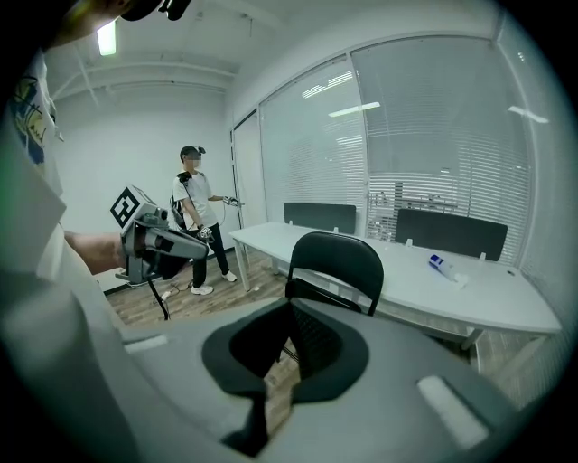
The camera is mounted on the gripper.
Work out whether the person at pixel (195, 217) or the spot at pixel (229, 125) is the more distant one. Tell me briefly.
Looks like the spot at pixel (229, 125).
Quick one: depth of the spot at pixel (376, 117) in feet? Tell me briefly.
Looks like 2.3ft.
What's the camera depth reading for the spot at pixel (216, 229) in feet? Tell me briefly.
About 5.0ft from the camera.
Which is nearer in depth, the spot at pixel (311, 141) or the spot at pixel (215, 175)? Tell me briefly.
The spot at pixel (311, 141), it seems.
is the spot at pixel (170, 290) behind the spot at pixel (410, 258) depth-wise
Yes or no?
Yes.
